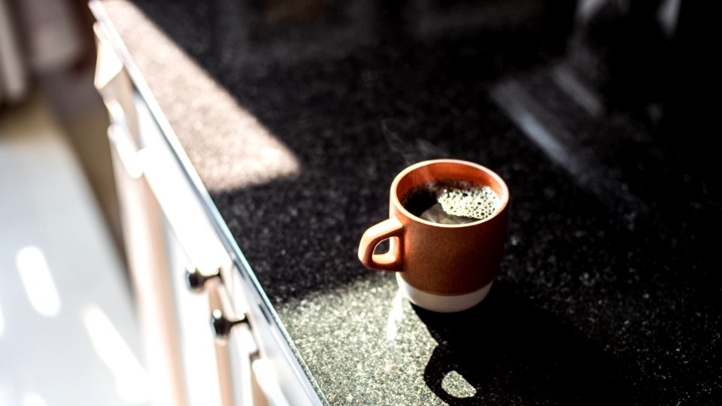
Tell me how far into the scene the white base of mug seen at [441, 298] sits, measured from the camera. Tell me briefly.
Close to 0.888 m.
Depth estimate for the black coffee seen at [451, 201], please. Tell me briefly.
Approximately 0.902 m.
Say the depth of the mug handle seen at [377, 237]. Tell me briefly.
Roughly 0.860 m from the viewpoint.
Is distance camera to the spot at pixel [693, 234] smaller than 2 m? Write 1 for yes and 0 for no.
1
Is the spot at pixel [437, 175] more than 1.5 m from where the picture was taken? Write 1 for yes and 0 for no.
0
What's the distance from my viewpoint to the mug rim seen at [447, 162]? Tell me briefly.
0.915 m from the camera.
